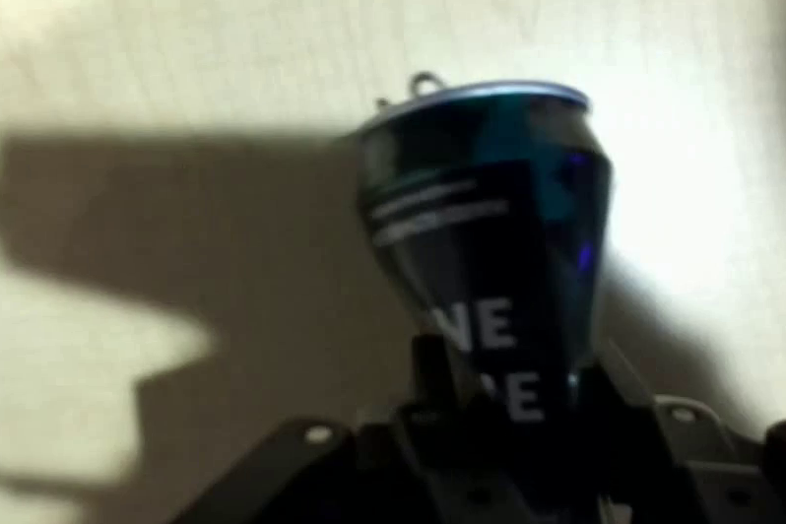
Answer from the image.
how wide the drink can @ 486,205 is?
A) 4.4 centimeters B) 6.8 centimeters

A

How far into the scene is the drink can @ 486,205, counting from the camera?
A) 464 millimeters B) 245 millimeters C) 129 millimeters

C

